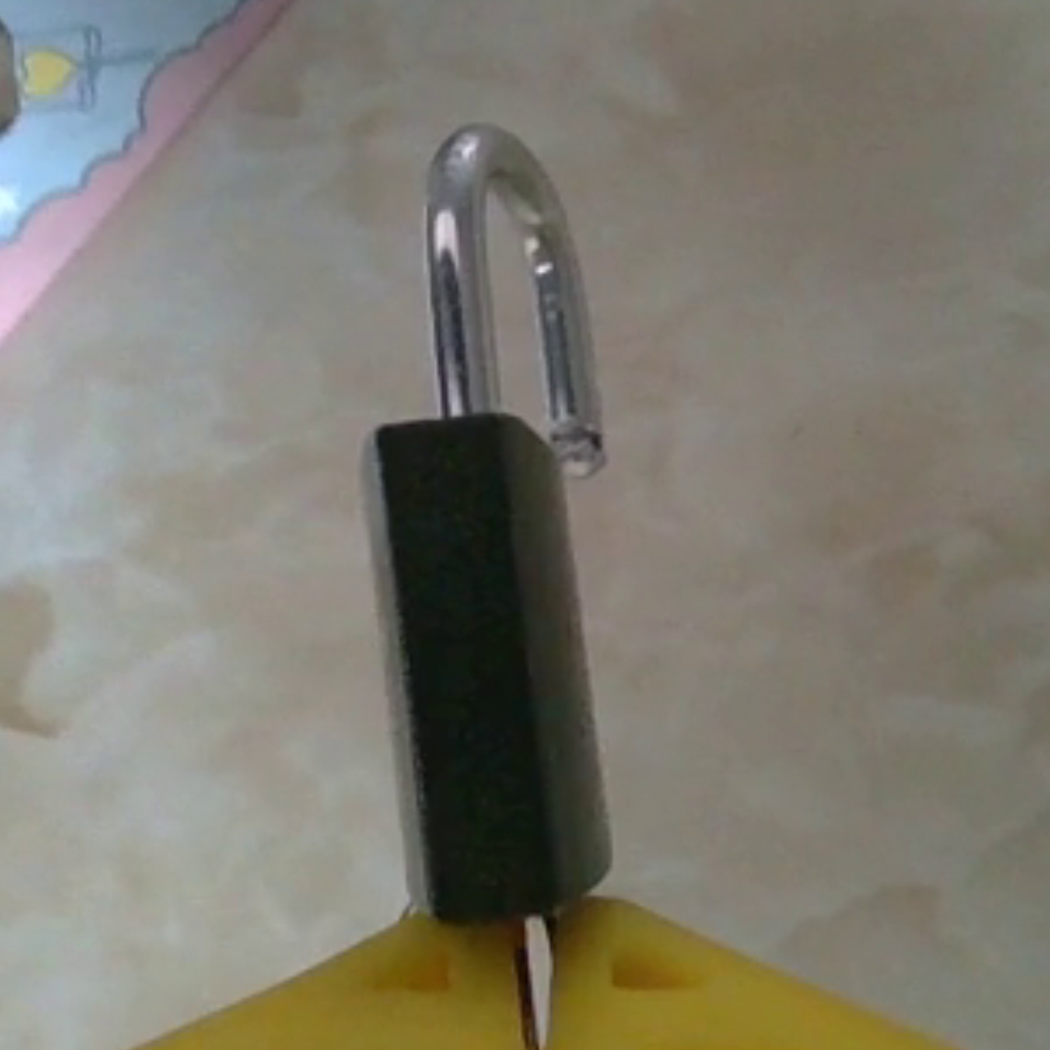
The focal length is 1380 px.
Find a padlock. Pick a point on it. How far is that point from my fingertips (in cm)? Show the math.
Where the fingertips would meet: at (520, 979), depth ≈ 9.3 cm
Padlock: at (505, 838), depth ≈ 7.9 cm
Ahead = object depth - fingertip depth = 7.9 - 9.3 = -1.4 cm
Right of the fingertips ≈ -0.1 cm
Down from the fingertips ≈ -1.4 cm
Total distance = √(ahead² + right² + down²) = √((-1.4)² + (-0.1)² + (-1.4)²) = 2.0 cm
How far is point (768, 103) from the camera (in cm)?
19.8
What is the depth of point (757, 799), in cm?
16.7
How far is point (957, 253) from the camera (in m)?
0.178
